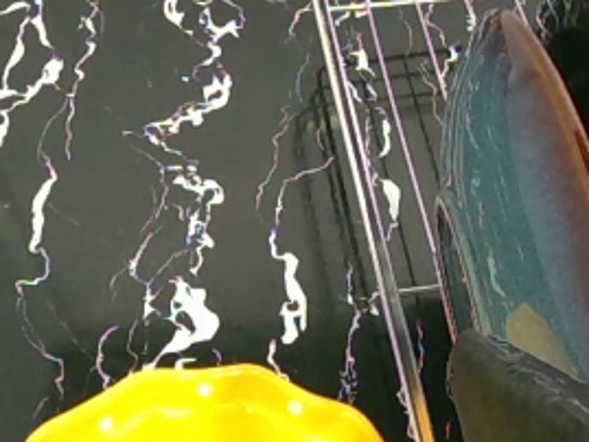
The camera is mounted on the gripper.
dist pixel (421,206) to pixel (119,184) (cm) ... 17.0
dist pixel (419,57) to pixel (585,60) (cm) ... 29.5
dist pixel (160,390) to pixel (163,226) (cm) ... 12.1
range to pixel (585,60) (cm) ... 24.7
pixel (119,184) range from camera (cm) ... 48.6
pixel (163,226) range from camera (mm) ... 471
